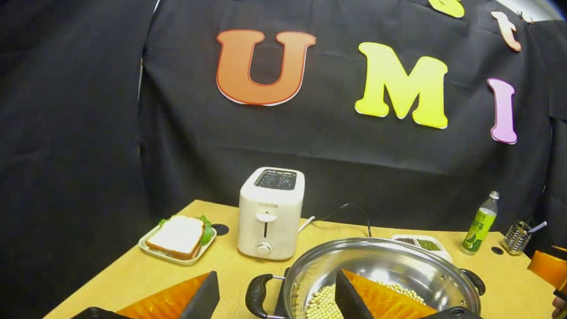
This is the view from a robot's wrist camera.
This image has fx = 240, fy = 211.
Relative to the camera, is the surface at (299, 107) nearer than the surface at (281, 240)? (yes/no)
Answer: no
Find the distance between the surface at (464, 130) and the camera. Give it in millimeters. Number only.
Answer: 646
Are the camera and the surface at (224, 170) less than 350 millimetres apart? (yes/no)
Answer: no
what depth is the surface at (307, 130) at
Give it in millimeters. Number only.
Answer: 715
